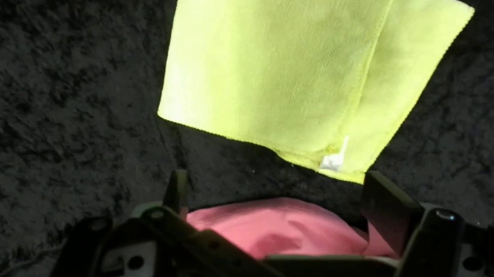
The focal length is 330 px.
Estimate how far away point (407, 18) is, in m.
0.248
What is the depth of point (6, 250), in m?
0.360
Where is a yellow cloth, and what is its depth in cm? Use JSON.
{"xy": [284, 64], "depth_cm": 25.6}
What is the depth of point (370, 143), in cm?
27.6
